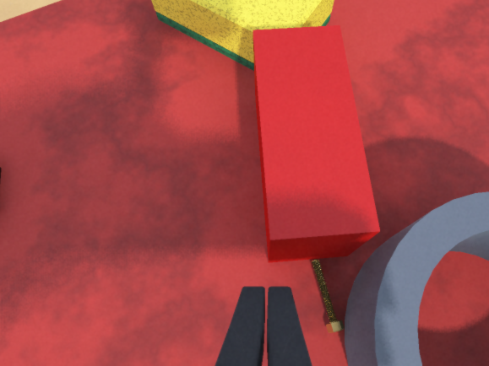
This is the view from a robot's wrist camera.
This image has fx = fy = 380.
- What would it take, sideways and vertically, for the arm to point at the roll of tape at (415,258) in mm?
- 50 millimetres to the right, 15 millimetres up
- Find the gripper displacement, left-right and up-down in the camera view, that aligns it with the bolt. I need it in mm.
- 27 millimetres to the right, 27 millimetres down
- If you want to line up with pixel (382,18), is it a left or a right move?
- right
- Left or right: where is the block at (310,146) relative to the jaws?
- right
- State the up/down offset of the block at (310,146) from the gripper's pointing line in the end effector's frame. I need it in mm.
- 49 millimetres up
